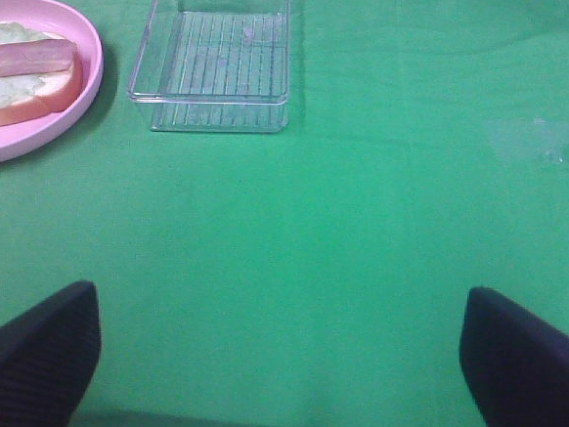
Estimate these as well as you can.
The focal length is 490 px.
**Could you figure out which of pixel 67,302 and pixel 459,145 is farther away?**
pixel 459,145

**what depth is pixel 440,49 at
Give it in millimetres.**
490

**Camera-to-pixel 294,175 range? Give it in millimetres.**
402

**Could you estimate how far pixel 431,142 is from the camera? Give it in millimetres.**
423

